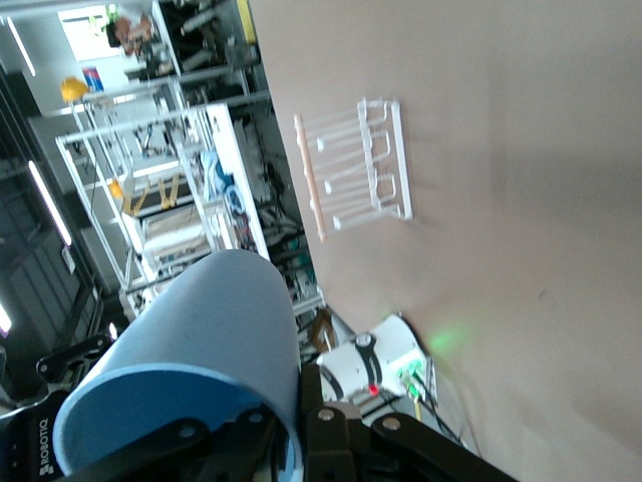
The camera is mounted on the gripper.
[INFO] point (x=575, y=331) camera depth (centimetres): 52.3
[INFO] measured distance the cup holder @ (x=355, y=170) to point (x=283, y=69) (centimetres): 48.9
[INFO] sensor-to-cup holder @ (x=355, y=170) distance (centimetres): 96.3
